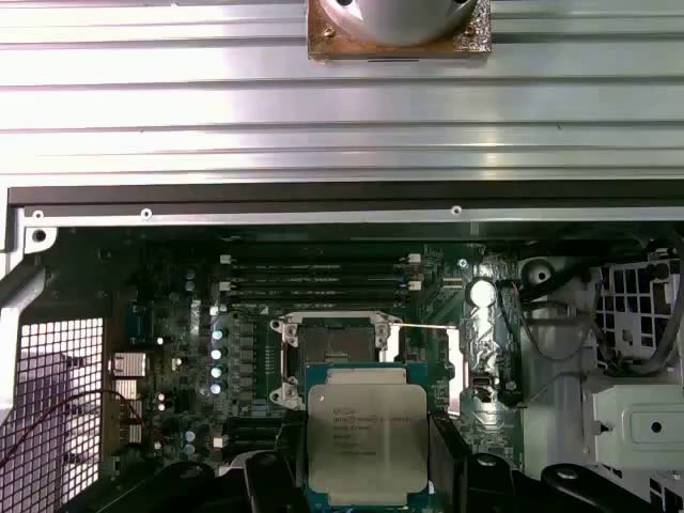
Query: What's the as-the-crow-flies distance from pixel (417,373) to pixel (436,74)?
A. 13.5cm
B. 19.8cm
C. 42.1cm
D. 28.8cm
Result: D
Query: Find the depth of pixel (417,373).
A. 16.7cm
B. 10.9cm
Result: A
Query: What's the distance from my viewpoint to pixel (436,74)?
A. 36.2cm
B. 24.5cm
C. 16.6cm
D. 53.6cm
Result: A
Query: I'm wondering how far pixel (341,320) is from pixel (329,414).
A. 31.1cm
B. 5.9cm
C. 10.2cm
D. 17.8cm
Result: D
